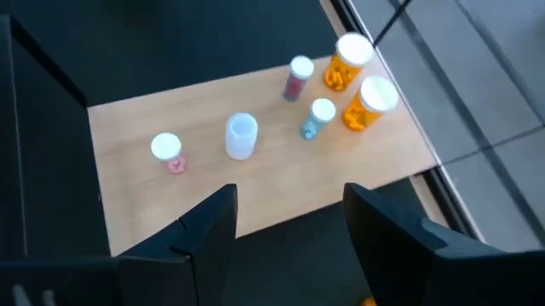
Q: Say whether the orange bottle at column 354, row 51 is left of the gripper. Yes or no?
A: no
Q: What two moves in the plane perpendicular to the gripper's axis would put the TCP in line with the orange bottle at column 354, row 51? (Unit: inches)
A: right by 3.5 inches; up by 2.1 inches
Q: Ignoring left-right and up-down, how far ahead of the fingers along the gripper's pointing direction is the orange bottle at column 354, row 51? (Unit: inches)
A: 9.9 inches
